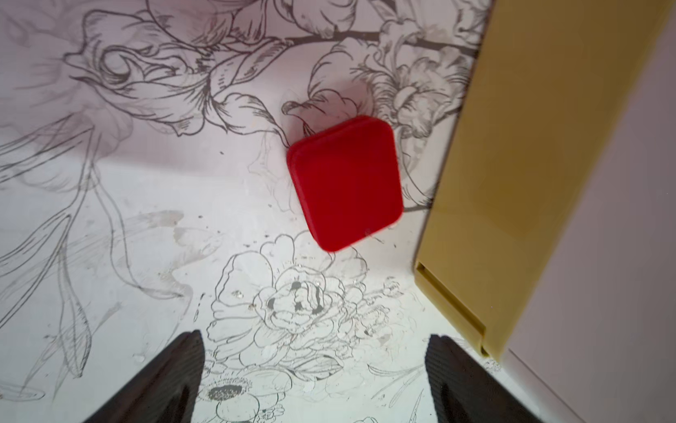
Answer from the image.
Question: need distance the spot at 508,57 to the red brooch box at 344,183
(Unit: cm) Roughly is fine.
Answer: 10 centimetres

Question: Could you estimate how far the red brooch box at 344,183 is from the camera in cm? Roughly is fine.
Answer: 14 centimetres

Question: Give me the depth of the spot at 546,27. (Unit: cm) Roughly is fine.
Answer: 13 centimetres

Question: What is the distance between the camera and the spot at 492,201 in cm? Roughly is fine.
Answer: 15 centimetres

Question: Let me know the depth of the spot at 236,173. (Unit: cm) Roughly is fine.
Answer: 14 centimetres

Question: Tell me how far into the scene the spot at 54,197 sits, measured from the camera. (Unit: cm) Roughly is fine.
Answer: 11 centimetres

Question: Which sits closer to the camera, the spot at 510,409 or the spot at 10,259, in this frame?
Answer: the spot at 510,409

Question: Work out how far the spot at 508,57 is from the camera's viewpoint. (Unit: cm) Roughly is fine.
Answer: 14 centimetres

